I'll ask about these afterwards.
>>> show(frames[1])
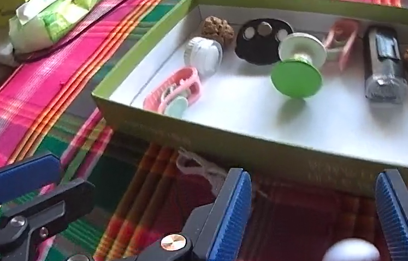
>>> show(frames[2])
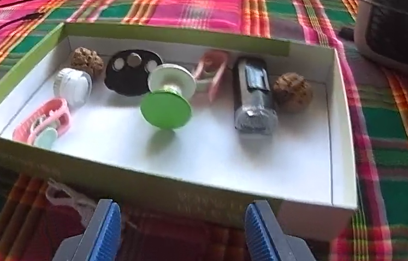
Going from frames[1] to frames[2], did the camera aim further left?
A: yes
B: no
B

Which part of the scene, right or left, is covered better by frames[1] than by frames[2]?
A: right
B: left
B

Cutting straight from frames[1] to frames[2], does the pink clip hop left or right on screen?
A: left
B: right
A

